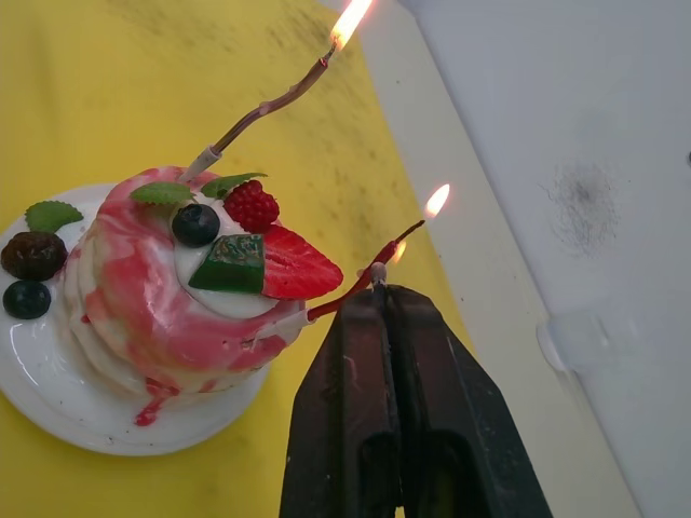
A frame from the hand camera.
* **the small white plate z-depth:** 15 cm
* **the strawberry slice at pixel 298,272 to the small white plate at pixel 44,380 dist:** 10 cm
